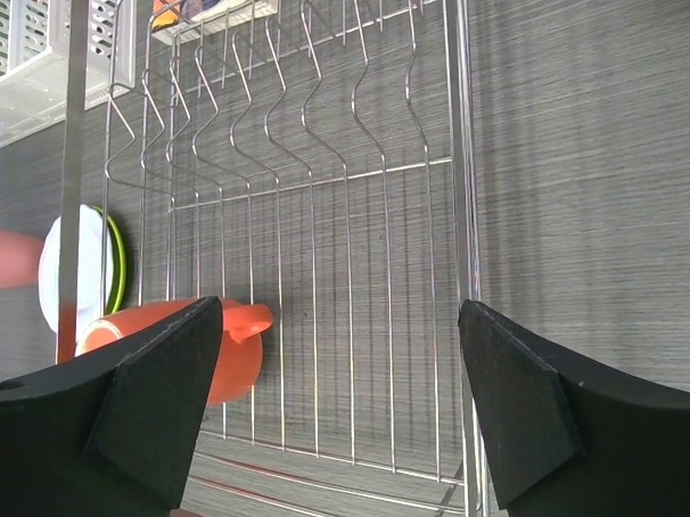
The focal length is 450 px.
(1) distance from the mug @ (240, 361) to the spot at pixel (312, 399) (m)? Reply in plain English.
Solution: 0.066 m or so.
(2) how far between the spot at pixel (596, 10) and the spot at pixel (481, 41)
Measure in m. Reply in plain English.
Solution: Approximately 0.068 m.
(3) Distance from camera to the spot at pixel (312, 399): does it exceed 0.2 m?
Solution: yes
